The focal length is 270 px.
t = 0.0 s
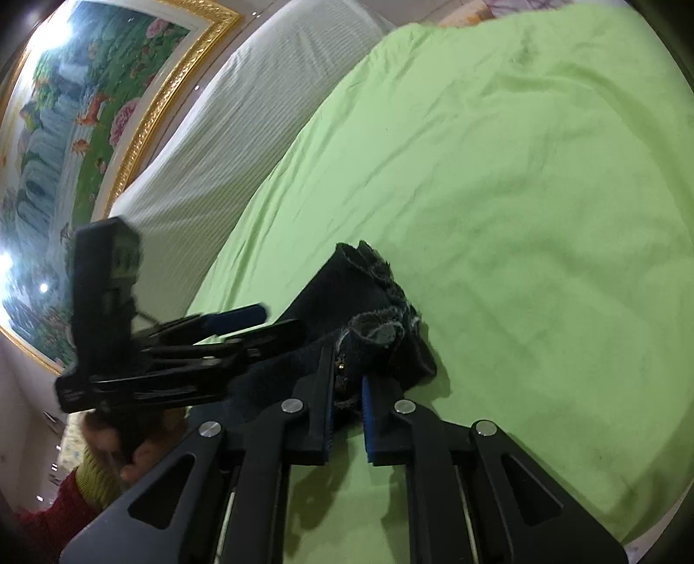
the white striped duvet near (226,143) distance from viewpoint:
51.7 cm
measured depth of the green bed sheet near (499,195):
12.9 cm
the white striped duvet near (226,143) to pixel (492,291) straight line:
63.1 cm
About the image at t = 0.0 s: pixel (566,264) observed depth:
8.7 cm
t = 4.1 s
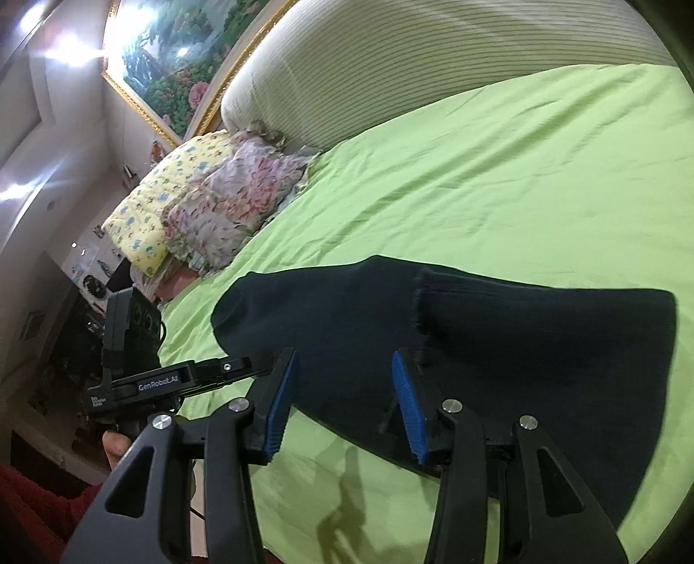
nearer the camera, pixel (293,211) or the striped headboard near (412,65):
the striped headboard near (412,65)
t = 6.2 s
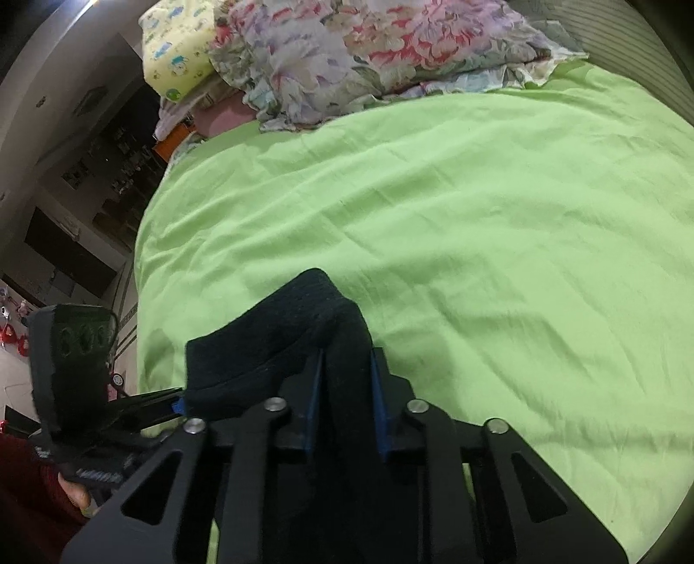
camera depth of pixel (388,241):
16.0 cm
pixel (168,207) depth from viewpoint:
29.4 cm
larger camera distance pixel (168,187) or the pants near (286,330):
pixel (168,187)
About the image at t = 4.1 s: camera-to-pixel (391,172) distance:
35.1 cm
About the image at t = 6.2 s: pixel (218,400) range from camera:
12.5 cm
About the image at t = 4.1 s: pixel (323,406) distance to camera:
18.2 cm
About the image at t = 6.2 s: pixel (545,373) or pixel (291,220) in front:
pixel (545,373)
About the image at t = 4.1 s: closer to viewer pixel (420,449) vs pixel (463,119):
pixel (420,449)
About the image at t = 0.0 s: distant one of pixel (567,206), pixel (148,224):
pixel (148,224)
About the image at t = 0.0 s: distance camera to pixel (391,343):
10.9 cm
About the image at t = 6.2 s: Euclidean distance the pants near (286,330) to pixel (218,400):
5.8 cm
